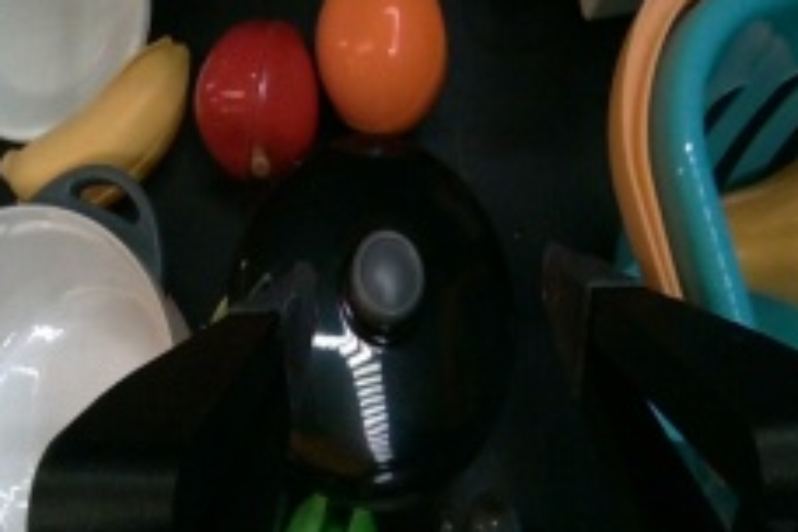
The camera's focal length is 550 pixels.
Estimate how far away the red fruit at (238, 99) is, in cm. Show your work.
Real span ~ 4.8 cm
Edge pixels: (194, 99), (316, 99)
Apparent span = 316 - 194 = 122 px
Depth = focal length * real span / apparent span = 550 * 4.8 / 122 = 21.6 cm
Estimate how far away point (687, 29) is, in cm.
14.3
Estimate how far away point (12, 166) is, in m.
0.232
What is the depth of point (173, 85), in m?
0.242
